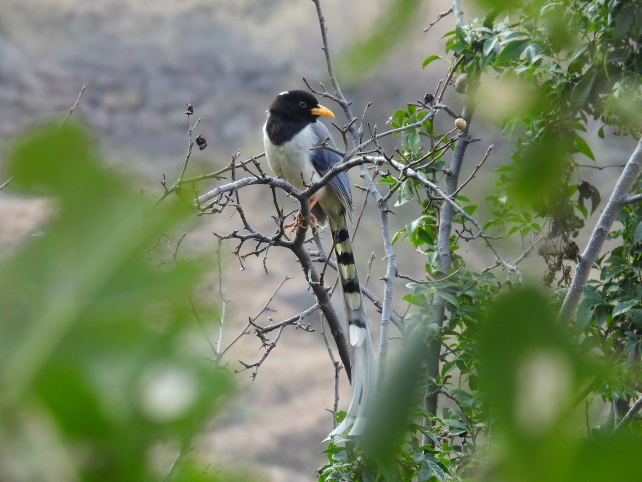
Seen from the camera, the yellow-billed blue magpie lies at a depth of 5.5 feet.
